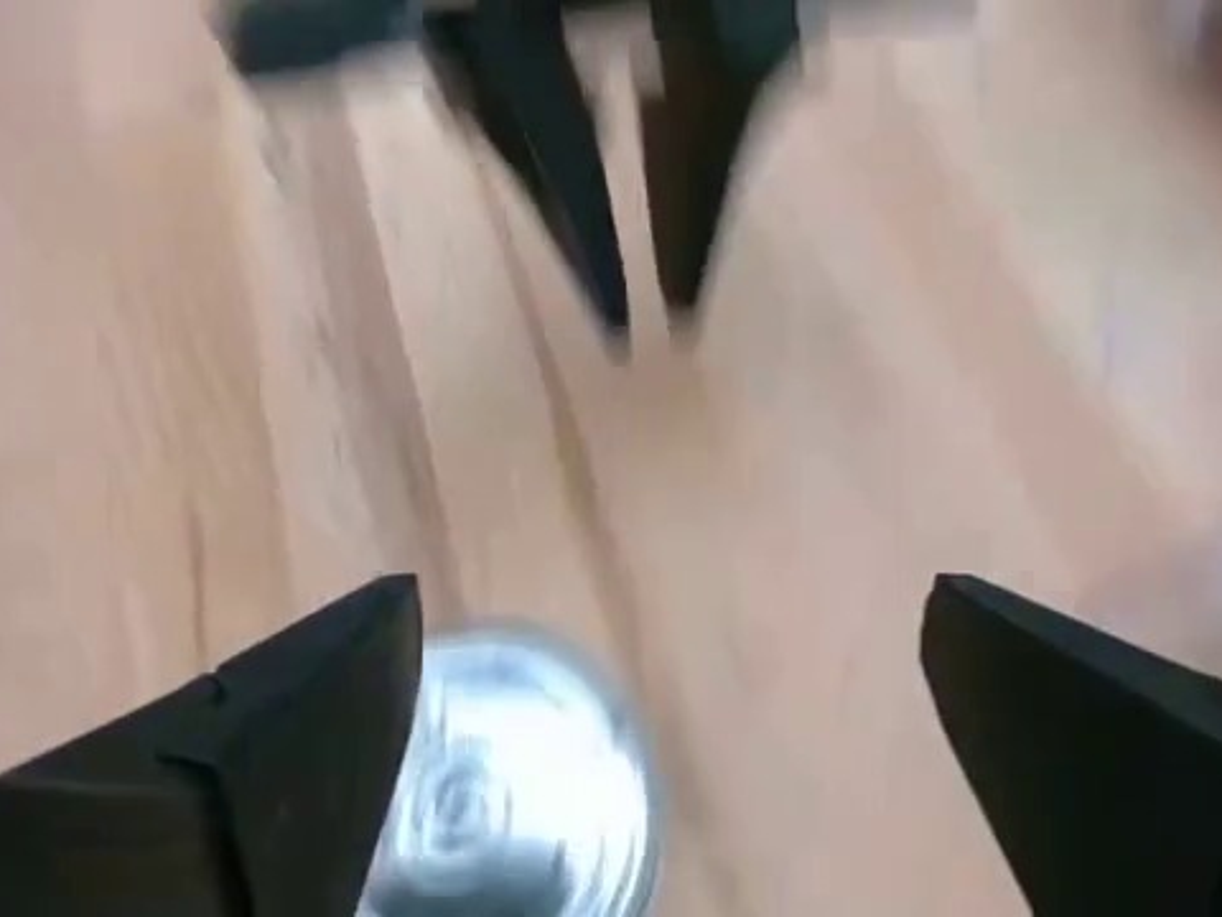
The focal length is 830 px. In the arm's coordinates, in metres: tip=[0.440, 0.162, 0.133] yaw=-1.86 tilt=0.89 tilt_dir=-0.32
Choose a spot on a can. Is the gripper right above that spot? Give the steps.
Can: pixel (510, 780)
Spot straight below the gripper: (617, 745)
Error right in the picture ≈ -0.025 m
Error up in the picture ≈ -0.008 m
Picture right, in the arm's axes = (cos(yaw), sin(yaw)) = (cos(-1.86), sin(-1.86)) = (-0.285, -0.958)
Picture up, in the arm's axes = (-sin(yaw), cos(yaw)) = (0.958, -0.285)
Move = error right × picture right + error up × picture up = -0.025 × (-0.285, -0.958) + (-0.008) × (0.958, -0.285) = (-0.001, 0.026) m
New position = tip + move = (0.440, 0.162) + (-0.001, 0.026) = (0.439, 0.188) m
Distance to move = √((-0.001)² + 0.026²) = 0.026 m
Lined up (within 0.02 m)? 0.026 ≥ 0.02, so no
